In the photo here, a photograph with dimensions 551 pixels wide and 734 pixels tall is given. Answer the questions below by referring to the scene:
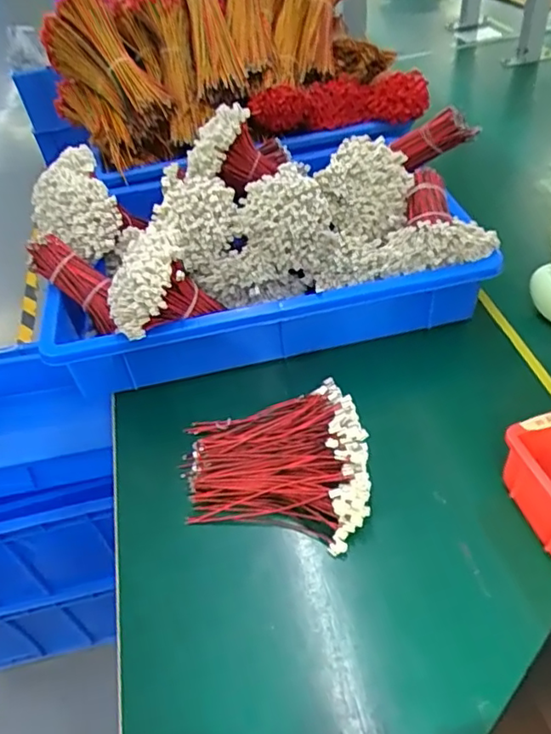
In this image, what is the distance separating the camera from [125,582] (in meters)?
0.443

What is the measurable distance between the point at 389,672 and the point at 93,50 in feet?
2.654

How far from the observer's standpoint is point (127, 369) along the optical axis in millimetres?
545

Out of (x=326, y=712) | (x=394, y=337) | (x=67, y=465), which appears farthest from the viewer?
(x=67, y=465)

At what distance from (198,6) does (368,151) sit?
37.6 cm

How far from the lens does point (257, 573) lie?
438mm

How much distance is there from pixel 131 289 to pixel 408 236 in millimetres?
262

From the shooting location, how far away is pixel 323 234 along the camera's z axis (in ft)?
1.845

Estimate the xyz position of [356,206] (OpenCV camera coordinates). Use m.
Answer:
(0.082, -0.163, 0.591)

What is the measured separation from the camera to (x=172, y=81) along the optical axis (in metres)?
0.747

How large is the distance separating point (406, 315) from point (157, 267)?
0.249 meters

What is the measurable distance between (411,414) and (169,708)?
319mm

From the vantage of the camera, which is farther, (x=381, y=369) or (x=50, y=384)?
(x=50, y=384)

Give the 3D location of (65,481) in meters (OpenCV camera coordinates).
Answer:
(-0.314, 0.171, 0.876)

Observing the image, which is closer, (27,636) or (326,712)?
(326,712)

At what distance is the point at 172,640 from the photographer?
0.411 meters

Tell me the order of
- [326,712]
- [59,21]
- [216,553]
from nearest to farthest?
1. [326,712]
2. [216,553]
3. [59,21]

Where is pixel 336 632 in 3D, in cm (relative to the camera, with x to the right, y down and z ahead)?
(4.2, 18.2, 40.0)

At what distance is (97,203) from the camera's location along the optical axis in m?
0.563

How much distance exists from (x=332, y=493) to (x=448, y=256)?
26.5cm

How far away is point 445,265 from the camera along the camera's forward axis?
567mm

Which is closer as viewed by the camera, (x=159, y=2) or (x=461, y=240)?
(x=461, y=240)

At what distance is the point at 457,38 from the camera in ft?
4.096
